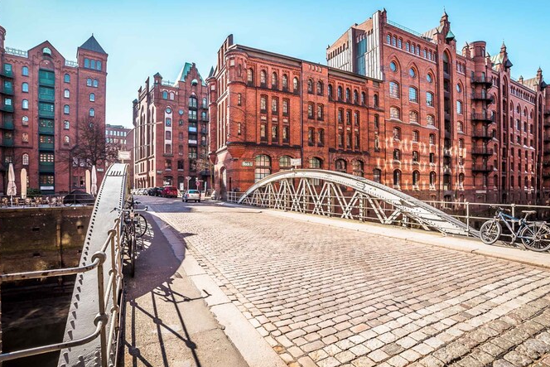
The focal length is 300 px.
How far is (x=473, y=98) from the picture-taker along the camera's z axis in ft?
137

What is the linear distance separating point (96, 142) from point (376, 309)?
4130cm

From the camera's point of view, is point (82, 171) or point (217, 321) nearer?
point (217, 321)

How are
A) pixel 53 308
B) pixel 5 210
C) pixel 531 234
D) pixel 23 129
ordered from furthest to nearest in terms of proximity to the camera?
pixel 23 129 > pixel 5 210 > pixel 53 308 > pixel 531 234

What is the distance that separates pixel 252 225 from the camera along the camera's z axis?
1309 cm

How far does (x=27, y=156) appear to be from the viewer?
42645mm

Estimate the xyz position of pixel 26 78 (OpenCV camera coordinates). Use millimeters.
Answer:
(-35347, -14988, 44396)

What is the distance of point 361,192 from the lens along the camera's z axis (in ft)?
46.5

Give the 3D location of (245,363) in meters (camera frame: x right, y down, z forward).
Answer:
(-0.28, 1.78, 2.89)

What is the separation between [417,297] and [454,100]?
144 ft

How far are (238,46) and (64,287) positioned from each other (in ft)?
80.4

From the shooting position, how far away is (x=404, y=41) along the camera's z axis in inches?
1473

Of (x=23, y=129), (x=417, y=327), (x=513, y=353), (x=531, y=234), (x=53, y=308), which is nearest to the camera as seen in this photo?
(x=513, y=353)

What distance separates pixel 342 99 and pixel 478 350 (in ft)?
112

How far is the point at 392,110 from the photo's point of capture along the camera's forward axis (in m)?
36.9

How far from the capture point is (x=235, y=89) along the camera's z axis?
29.1 m

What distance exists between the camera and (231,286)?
5202 mm

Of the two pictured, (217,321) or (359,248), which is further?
(359,248)

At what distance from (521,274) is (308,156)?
27.0 meters

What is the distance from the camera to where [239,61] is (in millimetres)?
29278

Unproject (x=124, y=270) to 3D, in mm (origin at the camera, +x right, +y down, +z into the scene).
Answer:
(-3171, 1849, 6358)

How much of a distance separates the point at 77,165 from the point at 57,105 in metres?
10.1
